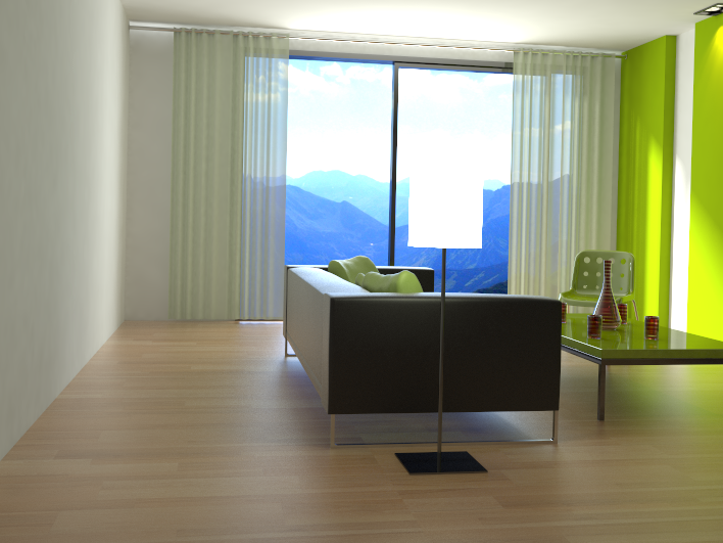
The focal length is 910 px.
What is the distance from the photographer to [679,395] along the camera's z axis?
200 inches

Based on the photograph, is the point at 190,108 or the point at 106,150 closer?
the point at 106,150

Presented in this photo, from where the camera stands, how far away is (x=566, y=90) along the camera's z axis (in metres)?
8.55

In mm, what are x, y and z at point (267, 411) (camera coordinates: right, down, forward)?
(-460, 681, 4464)

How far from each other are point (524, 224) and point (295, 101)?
6.78m

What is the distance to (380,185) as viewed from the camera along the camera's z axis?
14.7m

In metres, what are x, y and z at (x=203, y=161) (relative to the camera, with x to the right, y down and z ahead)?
(-1.40, -0.98, 8.03)

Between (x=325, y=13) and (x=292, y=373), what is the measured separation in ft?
10.9

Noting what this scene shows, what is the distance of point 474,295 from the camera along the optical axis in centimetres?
389

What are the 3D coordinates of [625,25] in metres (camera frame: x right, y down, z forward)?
(2.22, -2.07, 7.50)

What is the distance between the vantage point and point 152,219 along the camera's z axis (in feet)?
26.6

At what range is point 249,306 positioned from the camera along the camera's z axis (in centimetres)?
821

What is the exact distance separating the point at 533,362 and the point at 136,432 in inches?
68.7

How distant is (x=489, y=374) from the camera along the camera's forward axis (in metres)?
3.84

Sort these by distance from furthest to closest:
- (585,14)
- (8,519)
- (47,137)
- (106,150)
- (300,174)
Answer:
(300,174)
(585,14)
(106,150)
(47,137)
(8,519)

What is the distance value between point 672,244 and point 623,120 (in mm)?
1453

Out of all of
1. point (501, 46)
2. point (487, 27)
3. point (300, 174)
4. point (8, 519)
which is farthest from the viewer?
point (300, 174)

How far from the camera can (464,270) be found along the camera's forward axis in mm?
14725

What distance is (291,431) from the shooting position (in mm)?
4069

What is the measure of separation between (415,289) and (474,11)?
12.7 feet

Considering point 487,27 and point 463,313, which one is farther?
point 487,27

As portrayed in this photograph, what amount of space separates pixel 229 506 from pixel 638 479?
1.52m

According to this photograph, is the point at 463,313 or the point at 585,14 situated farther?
the point at 585,14
